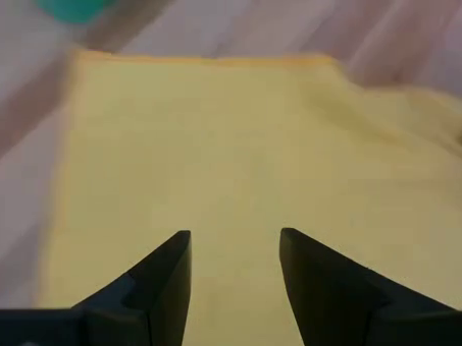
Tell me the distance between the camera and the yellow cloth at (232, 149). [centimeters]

21.1

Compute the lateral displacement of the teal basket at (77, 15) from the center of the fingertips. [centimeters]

9.8 left

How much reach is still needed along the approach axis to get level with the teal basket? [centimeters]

15.6

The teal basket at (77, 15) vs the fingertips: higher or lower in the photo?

higher

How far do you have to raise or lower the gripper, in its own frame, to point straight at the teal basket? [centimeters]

8.9 up

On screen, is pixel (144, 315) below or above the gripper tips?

below

